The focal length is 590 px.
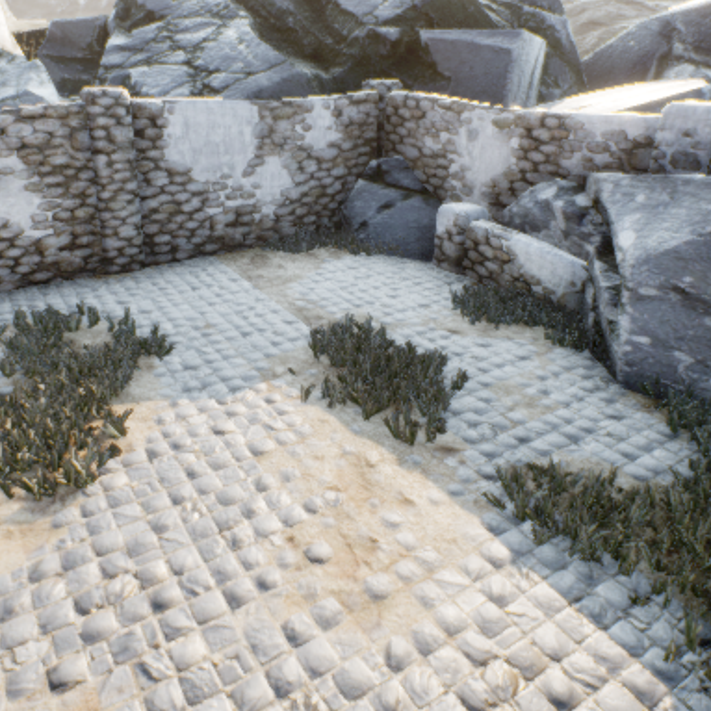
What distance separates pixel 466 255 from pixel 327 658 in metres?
7.86

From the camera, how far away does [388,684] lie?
4.35 meters

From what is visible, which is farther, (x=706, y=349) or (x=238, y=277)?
(x=238, y=277)

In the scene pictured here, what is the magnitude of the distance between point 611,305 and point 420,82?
8.57 m

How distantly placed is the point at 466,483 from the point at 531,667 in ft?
5.95

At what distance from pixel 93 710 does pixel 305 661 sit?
1383mm

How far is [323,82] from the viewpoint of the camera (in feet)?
45.9

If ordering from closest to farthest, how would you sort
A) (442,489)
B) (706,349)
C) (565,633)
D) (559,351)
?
(565,633) → (442,489) → (706,349) → (559,351)

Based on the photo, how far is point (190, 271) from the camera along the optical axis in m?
10.7

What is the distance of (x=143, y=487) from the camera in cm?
576

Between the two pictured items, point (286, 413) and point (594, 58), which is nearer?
point (286, 413)

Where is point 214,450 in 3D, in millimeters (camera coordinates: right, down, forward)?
(-1494, 954, 6303)

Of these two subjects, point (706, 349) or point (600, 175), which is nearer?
point (706, 349)

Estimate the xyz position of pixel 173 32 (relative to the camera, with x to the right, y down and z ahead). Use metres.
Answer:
(-5.03, -8.92, 14.93)

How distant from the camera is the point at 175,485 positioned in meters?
5.81

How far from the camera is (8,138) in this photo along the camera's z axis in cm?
853

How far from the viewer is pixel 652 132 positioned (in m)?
8.61

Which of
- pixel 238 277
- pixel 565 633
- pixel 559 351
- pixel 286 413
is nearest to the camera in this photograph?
pixel 565 633

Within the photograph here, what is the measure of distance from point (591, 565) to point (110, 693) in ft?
12.3

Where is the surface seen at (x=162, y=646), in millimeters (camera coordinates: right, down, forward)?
(-1378, 2009, 4416)

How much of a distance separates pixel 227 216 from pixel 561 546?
8.42 metres

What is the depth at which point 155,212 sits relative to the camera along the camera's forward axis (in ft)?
34.2

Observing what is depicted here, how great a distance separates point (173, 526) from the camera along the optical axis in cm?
537
